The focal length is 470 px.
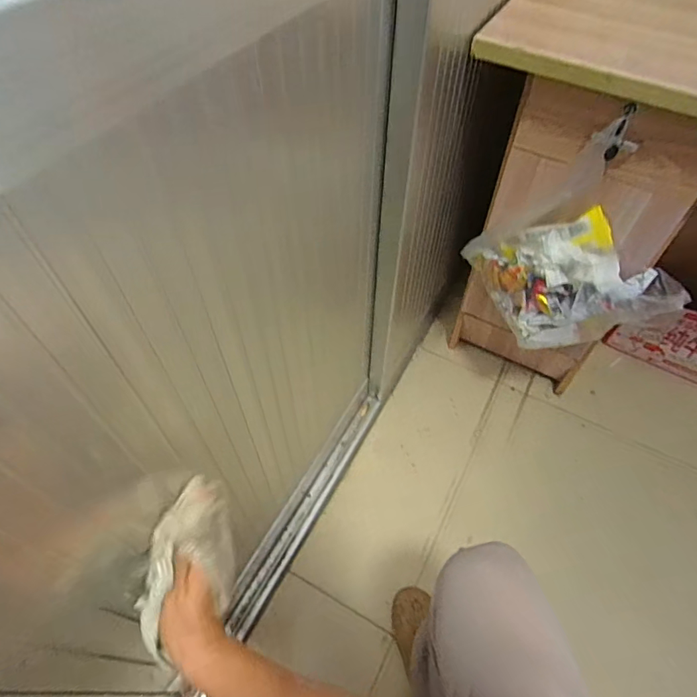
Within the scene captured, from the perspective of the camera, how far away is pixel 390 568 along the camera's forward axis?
91.7 centimetres

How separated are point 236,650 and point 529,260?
68.7 centimetres

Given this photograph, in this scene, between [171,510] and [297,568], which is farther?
[297,568]

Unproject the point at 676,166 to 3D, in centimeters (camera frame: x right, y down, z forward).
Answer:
(45.1, -24.9, 63.1)

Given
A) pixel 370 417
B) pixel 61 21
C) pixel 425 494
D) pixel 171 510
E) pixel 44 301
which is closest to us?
pixel 61 21

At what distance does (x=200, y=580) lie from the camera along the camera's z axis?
47.0cm

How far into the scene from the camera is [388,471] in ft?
3.387

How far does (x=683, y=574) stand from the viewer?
915mm

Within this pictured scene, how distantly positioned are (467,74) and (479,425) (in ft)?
2.418

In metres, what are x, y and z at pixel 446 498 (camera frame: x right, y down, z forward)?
(0.204, 0.311, 0.979)

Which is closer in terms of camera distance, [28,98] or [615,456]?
[28,98]

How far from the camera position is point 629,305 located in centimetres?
74.9

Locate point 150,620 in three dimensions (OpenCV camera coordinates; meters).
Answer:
(-0.185, 0.255, 0.454)

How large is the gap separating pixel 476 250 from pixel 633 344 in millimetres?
610

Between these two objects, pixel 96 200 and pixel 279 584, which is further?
pixel 279 584

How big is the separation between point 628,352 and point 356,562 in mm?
872

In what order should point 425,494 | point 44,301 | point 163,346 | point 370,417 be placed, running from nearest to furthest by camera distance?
point 44,301
point 163,346
point 425,494
point 370,417

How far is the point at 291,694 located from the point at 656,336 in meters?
1.126

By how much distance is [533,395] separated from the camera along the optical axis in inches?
44.86

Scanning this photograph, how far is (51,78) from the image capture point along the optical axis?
0.729 ft

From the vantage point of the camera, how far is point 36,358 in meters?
0.281

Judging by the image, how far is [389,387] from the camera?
3.652 ft

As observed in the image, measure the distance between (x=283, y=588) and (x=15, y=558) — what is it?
25.78 inches
